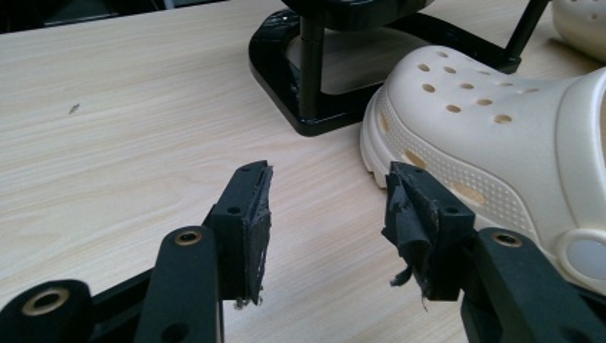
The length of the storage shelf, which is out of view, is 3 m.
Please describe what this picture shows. The picture shows a dark gripper with worn fingertips above a light wood-grain surface, with cream-coloured perforated clogs on the right and a glossy black stand at the top.
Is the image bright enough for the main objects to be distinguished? Yes, the lighting is sufficient for the main objects to be clearly distinguished.
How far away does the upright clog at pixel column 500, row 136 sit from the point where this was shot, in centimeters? 14.7 cm
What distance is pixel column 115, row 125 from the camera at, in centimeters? 26.0 cm
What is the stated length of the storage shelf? The stated length of the storage shelf is 3 m.
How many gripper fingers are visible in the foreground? Two gripper fingers
